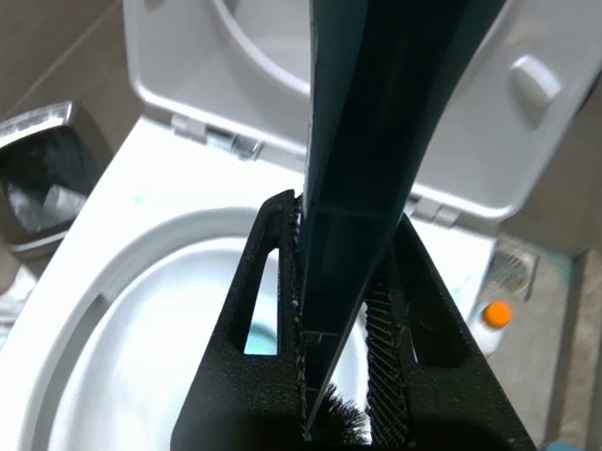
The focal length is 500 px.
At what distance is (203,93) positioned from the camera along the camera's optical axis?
492 millimetres

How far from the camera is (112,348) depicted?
527mm

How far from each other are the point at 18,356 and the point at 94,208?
161 millimetres

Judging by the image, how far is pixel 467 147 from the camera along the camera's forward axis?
0.429 meters

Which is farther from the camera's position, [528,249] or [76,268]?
[528,249]

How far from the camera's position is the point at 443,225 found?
1.682 feet

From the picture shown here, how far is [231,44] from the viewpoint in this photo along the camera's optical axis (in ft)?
1.411

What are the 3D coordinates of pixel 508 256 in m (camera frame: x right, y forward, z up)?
(0.393, 0.952, -0.058)

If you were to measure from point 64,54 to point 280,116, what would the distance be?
1.829 ft

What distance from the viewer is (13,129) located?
2.351ft

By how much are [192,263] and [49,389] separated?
0.196m

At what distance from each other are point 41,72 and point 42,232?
32.3cm

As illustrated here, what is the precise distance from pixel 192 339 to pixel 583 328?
645 millimetres

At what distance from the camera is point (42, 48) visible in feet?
2.573

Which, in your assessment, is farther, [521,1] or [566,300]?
[566,300]

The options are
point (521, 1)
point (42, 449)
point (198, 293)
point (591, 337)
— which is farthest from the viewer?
point (591, 337)

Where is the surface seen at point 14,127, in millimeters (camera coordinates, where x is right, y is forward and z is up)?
(-425, 717, 146)

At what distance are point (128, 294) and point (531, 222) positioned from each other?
0.710m

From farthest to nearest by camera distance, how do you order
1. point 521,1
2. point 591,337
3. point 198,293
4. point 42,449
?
point 591,337 → point 198,293 → point 42,449 → point 521,1

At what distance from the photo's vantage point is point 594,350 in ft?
2.712

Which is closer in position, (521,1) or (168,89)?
(521,1)

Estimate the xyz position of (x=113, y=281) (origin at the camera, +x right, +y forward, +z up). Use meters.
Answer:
(-0.192, 0.501, -0.058)

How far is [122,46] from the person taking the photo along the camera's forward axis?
96.7 centimetres
